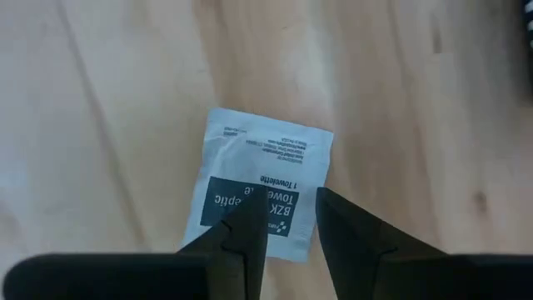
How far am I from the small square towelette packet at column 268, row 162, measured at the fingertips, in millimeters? 19 millimeters from the fingertips.
